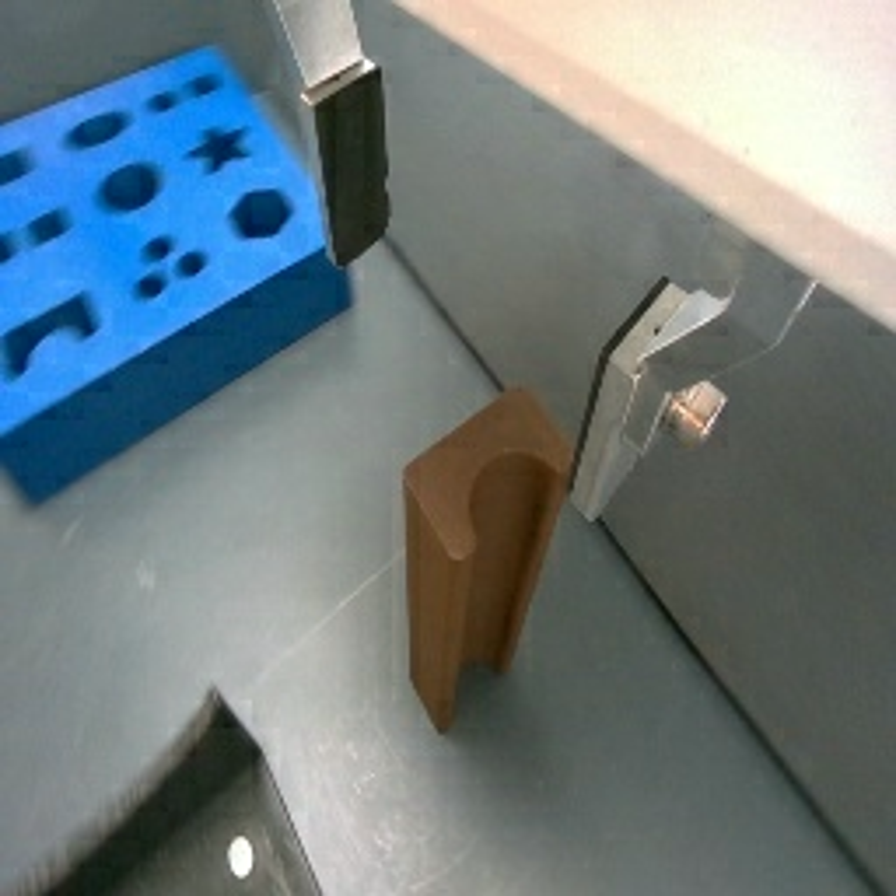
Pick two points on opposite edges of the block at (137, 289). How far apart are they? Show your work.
True span ≈ 23.5 cm
Opposite edges: (27, 115), (205, 396)
Span in the image = sqrt((205 - 27)^2 + (396 - 115)^2) = 333 px
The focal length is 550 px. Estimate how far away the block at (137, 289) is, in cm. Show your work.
Depth = focal length * true span / span in the image = 550 * 23.5 / 333 = 38.8 cm
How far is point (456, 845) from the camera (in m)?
0.256
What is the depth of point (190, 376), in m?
0.348
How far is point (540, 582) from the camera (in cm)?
31.5
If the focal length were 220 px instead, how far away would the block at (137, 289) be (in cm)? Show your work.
Depth = focal length * true span / span in the image = 220 * 23.5 / 333 = 15.5 cm
